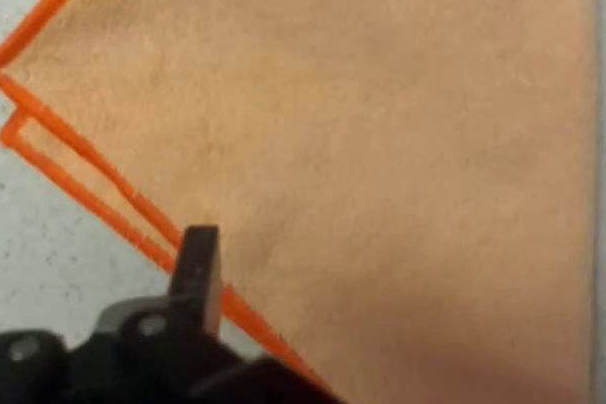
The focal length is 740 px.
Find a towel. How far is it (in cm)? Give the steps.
Position in the image: (295, 70)
Edges: (15, 107), (595, 107)
Apparent span = 595 - 15 = 580 px
Real span ~ 18.9 cm
Depth = focal length * real span / apparent span = 740 * 18.9 / 580 = 24.1 cm
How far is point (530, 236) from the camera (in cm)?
24.3
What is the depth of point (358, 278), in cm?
24.6
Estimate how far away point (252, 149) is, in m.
0.243
